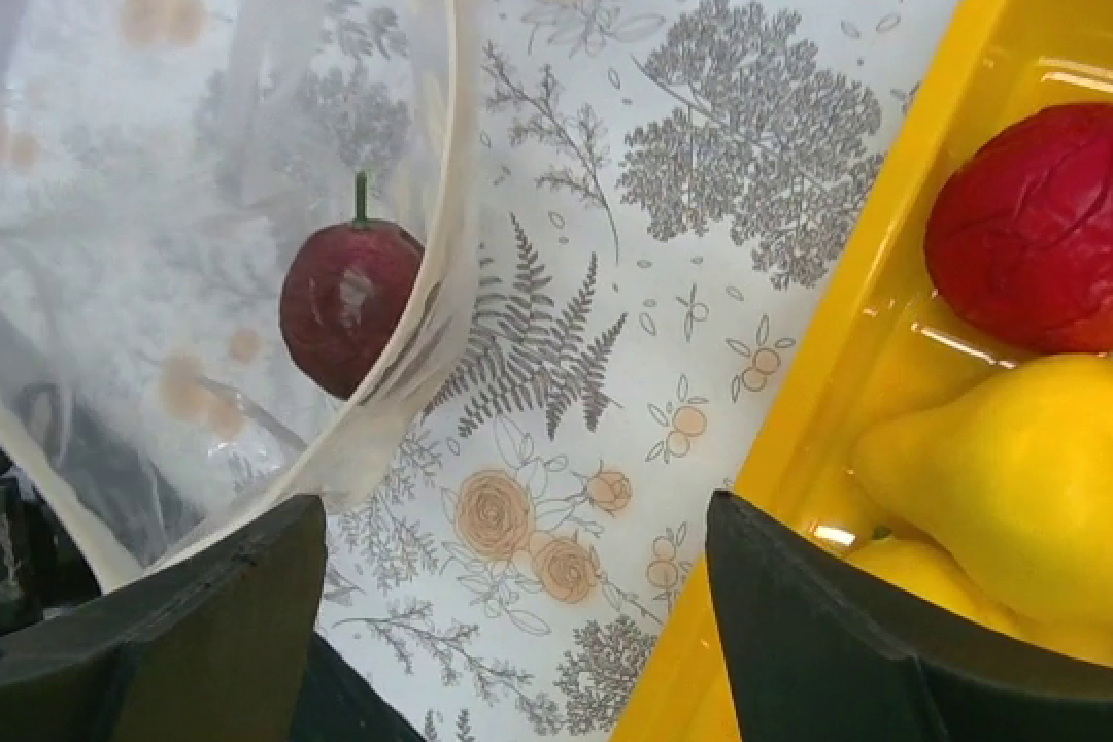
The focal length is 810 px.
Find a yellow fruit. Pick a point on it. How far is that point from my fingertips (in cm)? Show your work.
Where the fingertips would meet: pixel (514, 515), depth: about 14.9 cm
Yellow fruit: pixel (1041, 475), depth: about 19.1 cm
Forward = object depth - fingertip depth = 19.1 - 14.9 = 4.2 cm
Right of the fingertips: about 12.5 cm
Down from the fingertips: about -0.4 cm
Distance = sqrt(forward^2 + right^2 + down^2) = sqrt(4.2^2 + 12.5^2 + (-0.4)^2) = 13.2 cm
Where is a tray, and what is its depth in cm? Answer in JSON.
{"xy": [1064, 11], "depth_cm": 21.2}
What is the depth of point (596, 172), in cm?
32.5
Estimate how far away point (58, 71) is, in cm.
50.7
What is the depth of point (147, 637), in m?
0.082
